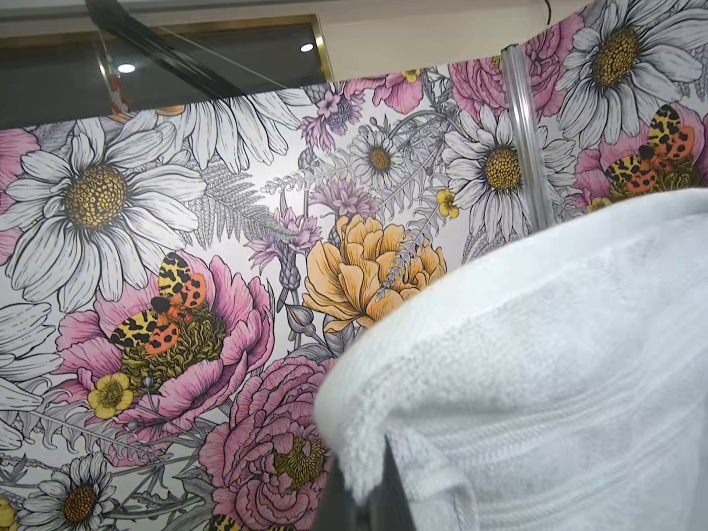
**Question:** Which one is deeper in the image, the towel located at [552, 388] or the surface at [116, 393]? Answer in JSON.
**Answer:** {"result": "surface at [116, 393]"}

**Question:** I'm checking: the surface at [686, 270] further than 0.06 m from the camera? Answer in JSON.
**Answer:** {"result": true}

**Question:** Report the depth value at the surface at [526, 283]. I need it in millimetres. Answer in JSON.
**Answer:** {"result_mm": 100}

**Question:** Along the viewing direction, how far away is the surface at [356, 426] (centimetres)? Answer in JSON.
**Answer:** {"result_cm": 7.6}

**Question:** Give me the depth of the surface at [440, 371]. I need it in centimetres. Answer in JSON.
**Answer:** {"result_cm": 8.4}

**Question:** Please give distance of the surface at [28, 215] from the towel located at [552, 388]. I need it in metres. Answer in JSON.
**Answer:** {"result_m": 0.666}

